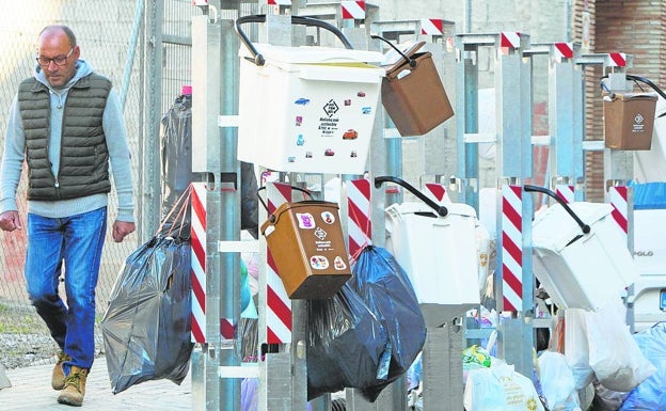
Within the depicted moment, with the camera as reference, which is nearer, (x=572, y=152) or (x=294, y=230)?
(x=294, y=230)

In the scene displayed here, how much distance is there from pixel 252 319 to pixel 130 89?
512 inches

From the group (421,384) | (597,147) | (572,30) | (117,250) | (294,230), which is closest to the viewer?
(294,230)

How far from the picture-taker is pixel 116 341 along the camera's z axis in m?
13.5

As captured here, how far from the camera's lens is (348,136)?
12.1 meters

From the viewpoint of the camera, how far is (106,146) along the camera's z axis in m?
17.8

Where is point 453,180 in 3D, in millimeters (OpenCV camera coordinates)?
(681, -139, 17125)

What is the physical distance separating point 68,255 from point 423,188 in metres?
2.31

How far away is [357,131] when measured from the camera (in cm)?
1212

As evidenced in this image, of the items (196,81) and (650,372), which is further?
(650,372)

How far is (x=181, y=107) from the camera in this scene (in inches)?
564

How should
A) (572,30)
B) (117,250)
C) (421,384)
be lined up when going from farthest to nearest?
(572,30), (117,250), (421,384)

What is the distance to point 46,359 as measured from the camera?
2205 centimetres

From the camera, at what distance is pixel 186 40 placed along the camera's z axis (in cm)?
2256

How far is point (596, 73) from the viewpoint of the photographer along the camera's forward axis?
125 feet

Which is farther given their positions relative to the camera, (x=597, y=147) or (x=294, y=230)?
(x=597, y=147)

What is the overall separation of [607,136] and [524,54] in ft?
5.64

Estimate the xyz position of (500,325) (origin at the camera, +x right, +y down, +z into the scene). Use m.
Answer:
(0.95, 0.68, 17.16)

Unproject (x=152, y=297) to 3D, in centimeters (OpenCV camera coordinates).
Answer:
(-80, 41, 1336)

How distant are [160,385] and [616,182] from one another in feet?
11.0

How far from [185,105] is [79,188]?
3.26 m

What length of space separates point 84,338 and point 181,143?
144 inches

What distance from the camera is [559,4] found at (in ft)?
118
